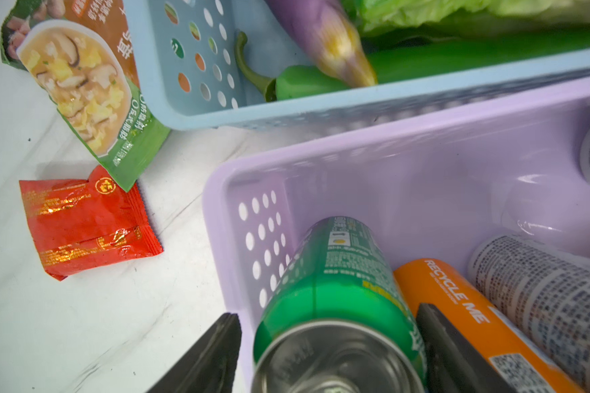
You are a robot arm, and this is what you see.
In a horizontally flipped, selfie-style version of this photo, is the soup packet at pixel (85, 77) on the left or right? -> right
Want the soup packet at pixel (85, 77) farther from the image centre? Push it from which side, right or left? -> right
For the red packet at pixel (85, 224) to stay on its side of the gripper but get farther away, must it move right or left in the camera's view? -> left
